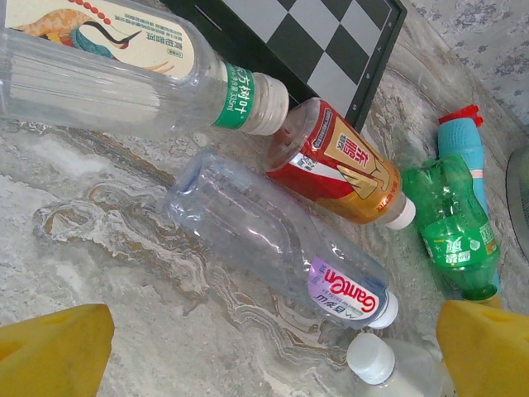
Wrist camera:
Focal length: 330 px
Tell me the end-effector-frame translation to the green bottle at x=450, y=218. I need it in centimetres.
16.6 to the right, 7.4 down and 19.5 forward
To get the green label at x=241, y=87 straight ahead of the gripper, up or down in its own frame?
up
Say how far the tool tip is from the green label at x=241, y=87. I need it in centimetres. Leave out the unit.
14.5
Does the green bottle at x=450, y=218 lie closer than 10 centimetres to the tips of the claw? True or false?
false
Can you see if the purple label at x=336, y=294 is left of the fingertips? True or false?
false
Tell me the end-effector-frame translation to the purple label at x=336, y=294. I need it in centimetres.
4.1 to the right, 7.0 down and 9.0 forward
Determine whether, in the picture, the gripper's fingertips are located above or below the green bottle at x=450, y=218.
below
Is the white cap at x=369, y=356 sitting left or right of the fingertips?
right
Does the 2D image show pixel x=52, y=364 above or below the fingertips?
below
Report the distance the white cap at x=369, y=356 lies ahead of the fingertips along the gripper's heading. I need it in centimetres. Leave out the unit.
8.6
